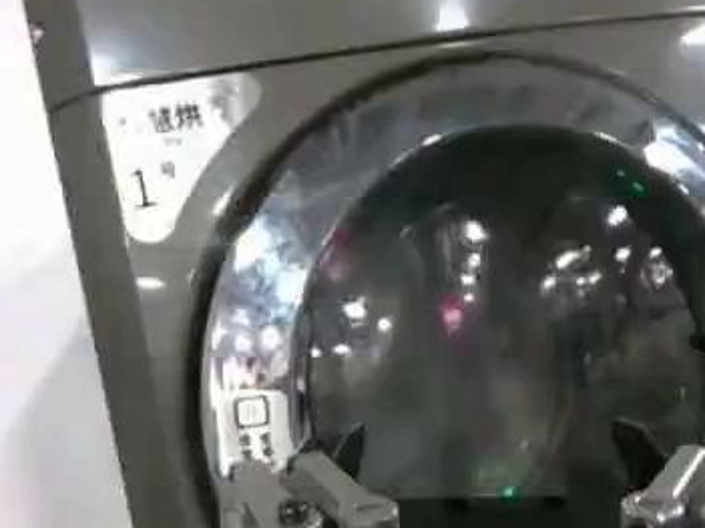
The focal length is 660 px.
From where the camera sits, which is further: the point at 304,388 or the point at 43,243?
the point at 43,243

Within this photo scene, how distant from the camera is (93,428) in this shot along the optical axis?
1.216 metres

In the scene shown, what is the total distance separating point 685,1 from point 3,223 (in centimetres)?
113.7

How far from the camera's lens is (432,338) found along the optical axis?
578 millimetres

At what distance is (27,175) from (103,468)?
20.88 inches

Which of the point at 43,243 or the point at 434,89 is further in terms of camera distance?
the point at 43,243

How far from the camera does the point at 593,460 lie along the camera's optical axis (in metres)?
0.562

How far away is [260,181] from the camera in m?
0.558

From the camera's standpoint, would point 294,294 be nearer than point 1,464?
Yes

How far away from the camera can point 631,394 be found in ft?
1.894

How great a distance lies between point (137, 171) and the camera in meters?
0.552

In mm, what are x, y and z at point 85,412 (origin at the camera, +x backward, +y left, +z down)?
(-1219, 451, 257)

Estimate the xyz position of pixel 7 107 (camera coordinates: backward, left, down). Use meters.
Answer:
(-1.289, 0.601, -0.277)

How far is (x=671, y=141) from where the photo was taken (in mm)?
579

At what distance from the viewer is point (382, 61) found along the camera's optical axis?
1.914 feet

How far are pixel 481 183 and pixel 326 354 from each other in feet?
0.674

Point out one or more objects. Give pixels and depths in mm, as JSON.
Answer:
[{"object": "dryer door", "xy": [505, 288], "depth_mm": 591}]

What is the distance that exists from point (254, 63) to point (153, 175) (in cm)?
12.4
